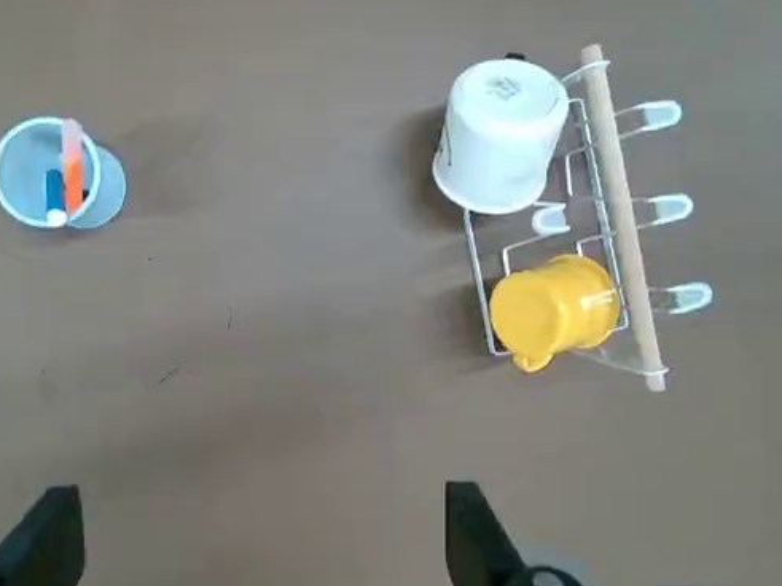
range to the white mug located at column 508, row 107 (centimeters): 44.3
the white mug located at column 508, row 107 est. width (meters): 0.082
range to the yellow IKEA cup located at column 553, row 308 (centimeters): 44.3
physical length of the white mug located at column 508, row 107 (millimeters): 118
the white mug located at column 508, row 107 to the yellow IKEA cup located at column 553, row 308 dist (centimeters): 14.8
